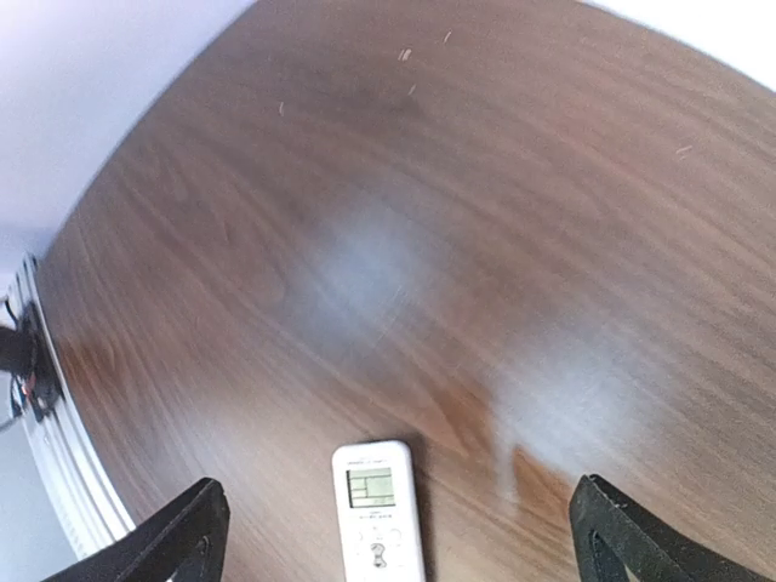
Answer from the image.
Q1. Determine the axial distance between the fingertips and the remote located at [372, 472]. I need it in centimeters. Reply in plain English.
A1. The forward offset of the remote from the gripper's fingertips along the gripper's axis is 10.8 cm.

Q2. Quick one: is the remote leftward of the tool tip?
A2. Yes

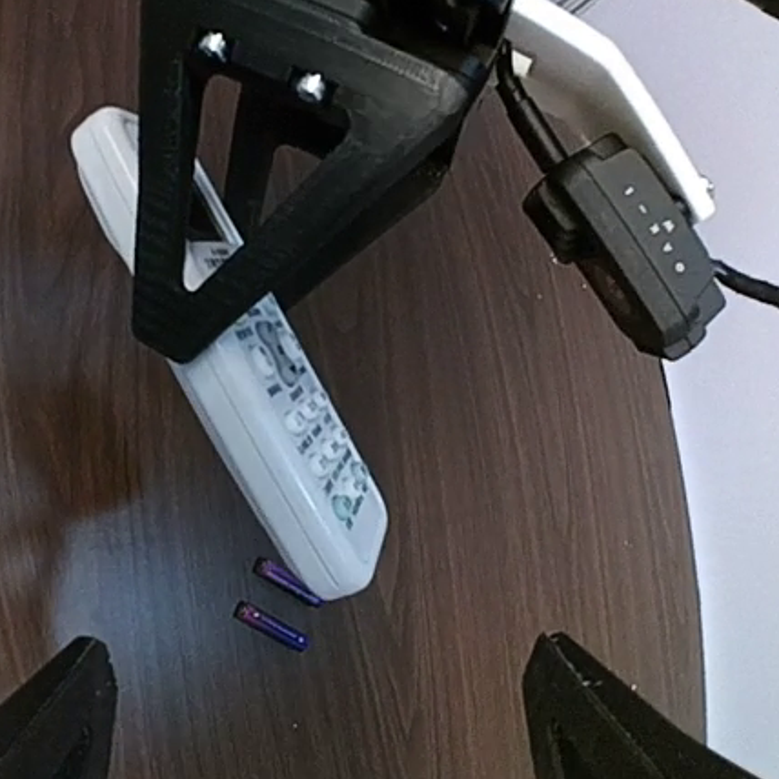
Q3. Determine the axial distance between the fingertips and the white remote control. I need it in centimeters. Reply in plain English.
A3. The forward offset of the white remote control from the gripper's fingertips along the gripper's axis is 5.5 cm.

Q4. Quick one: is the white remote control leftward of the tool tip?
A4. Yes

